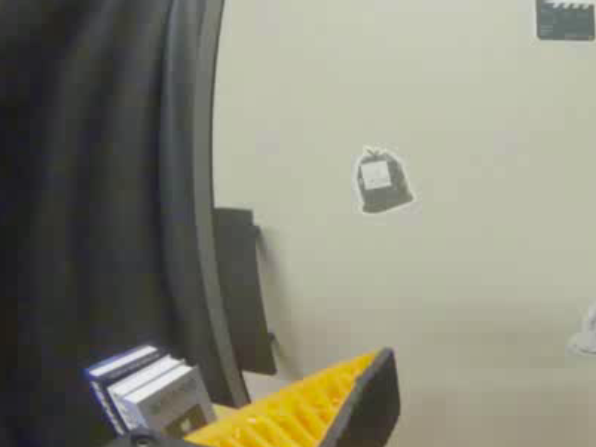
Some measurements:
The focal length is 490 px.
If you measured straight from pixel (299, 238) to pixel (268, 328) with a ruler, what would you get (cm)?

Roughly 9.1 centimeters

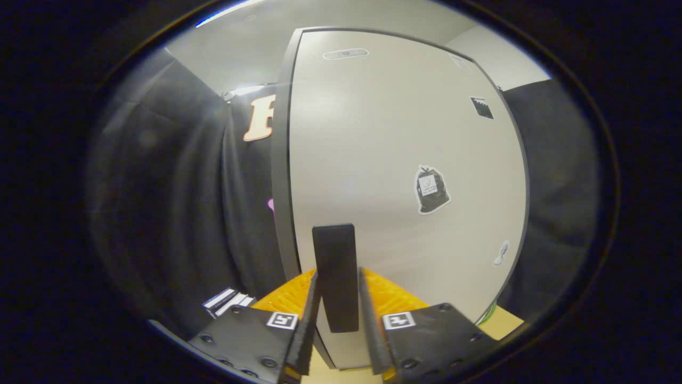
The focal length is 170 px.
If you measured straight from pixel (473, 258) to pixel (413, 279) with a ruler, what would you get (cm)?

Roughly 8.6 centimeters

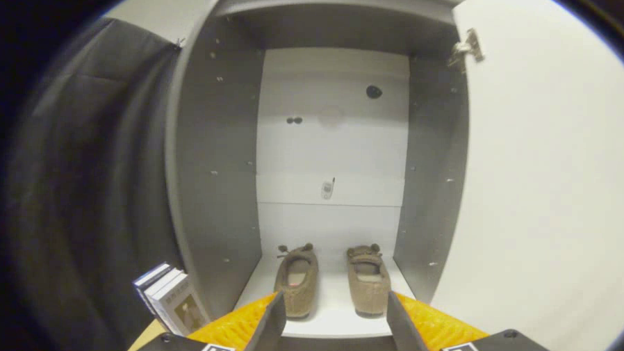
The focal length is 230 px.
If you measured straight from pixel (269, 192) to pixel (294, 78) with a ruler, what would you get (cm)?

Roughly 31.2 centimeters

